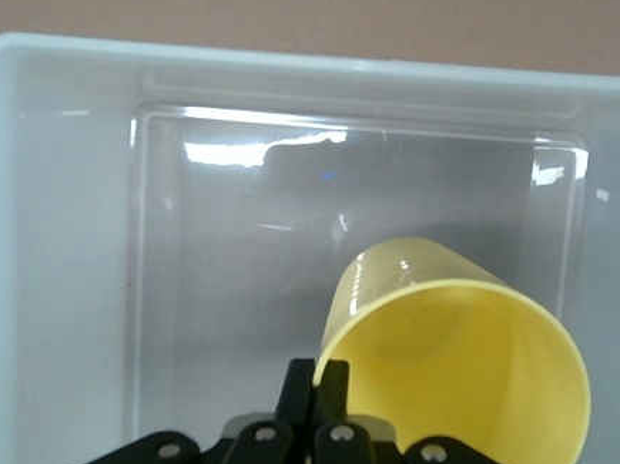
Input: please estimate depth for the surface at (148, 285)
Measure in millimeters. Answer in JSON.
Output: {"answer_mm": 282}
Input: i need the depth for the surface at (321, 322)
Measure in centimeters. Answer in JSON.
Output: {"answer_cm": 28}
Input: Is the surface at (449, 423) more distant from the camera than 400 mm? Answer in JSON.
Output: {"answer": false}
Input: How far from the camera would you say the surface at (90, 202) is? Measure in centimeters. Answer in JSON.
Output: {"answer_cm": 24}
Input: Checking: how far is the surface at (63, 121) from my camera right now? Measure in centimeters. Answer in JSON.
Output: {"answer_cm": 21}
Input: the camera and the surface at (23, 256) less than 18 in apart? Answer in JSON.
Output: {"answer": true}
